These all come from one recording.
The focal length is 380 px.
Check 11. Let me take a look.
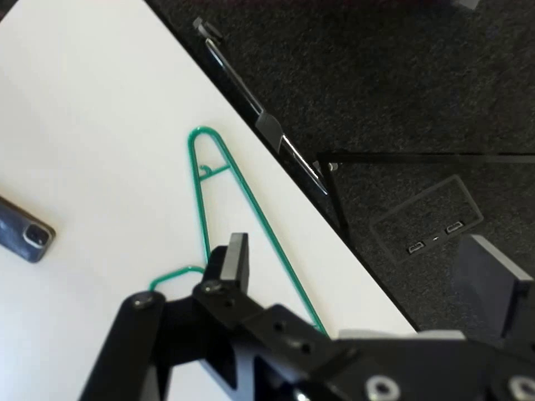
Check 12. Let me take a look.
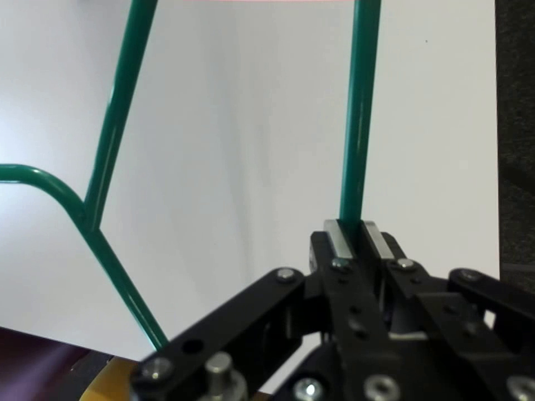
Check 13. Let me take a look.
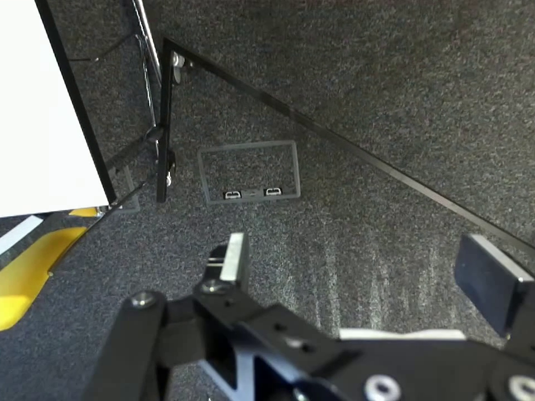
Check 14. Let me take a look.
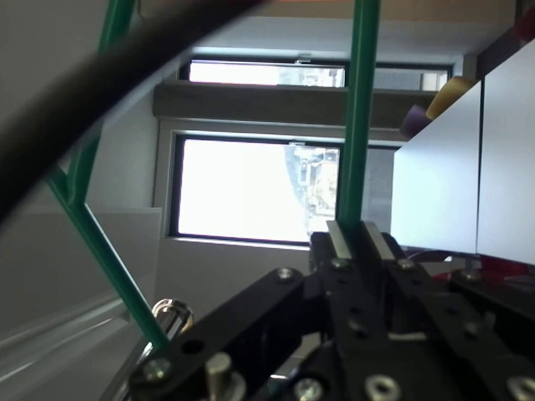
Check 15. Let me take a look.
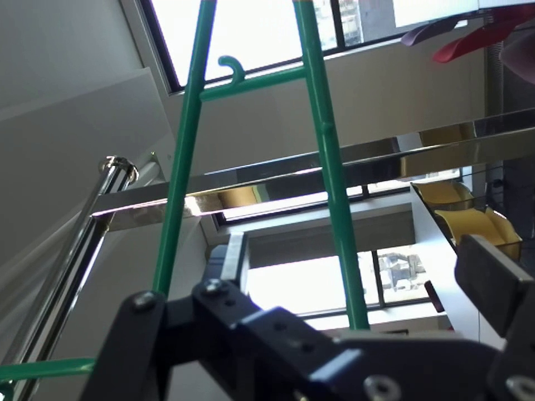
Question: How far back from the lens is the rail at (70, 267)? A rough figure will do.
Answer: About 29cm.

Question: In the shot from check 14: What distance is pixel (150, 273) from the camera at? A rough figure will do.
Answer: About 247cm.

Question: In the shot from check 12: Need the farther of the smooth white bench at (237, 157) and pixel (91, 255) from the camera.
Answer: Pixel (91, 255).

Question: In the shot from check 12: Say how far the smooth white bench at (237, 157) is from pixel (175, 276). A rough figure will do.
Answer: About 20cm.

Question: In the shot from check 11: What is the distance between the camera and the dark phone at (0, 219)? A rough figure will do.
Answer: About 57cm.

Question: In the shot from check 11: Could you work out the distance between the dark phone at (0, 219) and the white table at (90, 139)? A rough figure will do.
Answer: About 20cm.

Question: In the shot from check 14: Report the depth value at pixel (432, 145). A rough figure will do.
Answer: About 221cm.

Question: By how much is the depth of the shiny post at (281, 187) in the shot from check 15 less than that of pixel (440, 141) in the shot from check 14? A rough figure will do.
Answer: 181cm.

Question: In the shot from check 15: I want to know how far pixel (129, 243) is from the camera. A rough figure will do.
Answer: About 203cm.

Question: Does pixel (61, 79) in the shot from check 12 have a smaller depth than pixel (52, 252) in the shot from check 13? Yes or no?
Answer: Yes.

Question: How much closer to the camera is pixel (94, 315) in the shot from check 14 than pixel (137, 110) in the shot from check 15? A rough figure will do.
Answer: 36cm.

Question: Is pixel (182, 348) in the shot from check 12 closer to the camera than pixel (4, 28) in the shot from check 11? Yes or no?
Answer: Yes.

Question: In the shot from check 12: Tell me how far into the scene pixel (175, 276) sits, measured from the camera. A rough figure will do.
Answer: About 50cm.

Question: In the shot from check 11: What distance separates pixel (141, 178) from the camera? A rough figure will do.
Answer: About 53cm.

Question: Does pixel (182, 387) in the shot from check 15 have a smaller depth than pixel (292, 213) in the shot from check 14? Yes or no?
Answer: Yes.

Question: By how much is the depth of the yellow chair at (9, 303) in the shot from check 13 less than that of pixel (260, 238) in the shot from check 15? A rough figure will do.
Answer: 328cm.

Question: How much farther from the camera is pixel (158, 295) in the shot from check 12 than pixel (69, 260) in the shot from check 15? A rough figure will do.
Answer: 24cm.

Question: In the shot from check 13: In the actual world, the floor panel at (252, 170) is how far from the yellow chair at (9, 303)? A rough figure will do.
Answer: About 82cm.

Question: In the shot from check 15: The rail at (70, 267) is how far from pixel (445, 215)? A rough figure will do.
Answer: About 251cm.

